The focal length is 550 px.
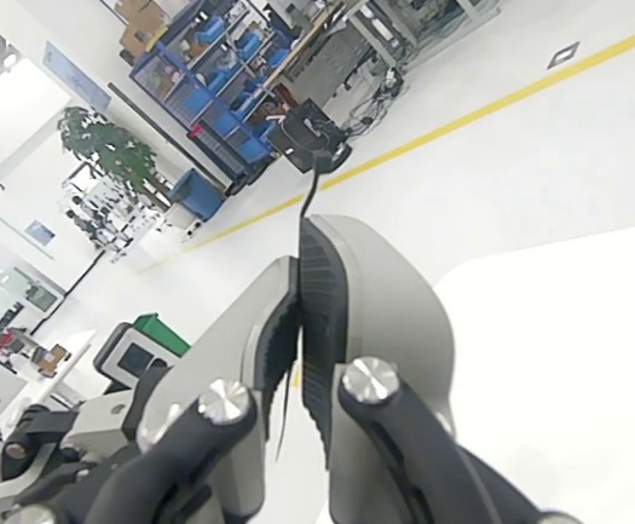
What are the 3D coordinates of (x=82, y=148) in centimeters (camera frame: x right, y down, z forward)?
(-233.4, -113.1, 519.4)

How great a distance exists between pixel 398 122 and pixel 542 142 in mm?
1445

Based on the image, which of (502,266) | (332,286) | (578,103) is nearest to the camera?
(332,286)

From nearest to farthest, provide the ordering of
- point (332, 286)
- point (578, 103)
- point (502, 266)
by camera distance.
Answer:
1. point (332, 286)
2. point (502, 266)
3. point (578, 103)

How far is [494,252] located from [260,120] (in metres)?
3.19

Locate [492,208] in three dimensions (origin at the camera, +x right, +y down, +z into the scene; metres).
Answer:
(0.621, -0.194, 1.954)

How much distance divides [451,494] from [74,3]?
16.216 feet

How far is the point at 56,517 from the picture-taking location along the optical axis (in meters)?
0.07

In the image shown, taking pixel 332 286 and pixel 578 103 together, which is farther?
pixel 578 103

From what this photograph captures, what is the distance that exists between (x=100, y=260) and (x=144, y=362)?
6.08 m

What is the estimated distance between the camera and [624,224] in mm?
1455

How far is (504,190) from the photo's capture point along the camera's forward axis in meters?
1.98

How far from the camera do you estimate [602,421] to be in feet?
1.16

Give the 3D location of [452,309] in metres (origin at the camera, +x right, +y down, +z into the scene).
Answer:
(0.136, 0.047, 0.557)

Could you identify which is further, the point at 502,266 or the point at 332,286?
the point at 502,266

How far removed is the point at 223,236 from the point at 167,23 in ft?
5.68

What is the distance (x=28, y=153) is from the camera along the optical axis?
602.4 centimetres

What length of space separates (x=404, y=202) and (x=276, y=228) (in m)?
1.30

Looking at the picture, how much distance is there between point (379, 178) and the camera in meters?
2.95

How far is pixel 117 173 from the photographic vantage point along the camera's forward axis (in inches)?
205.22

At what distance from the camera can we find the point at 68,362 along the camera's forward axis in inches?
85.93

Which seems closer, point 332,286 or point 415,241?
point 332,286

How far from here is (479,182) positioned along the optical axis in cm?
215.1
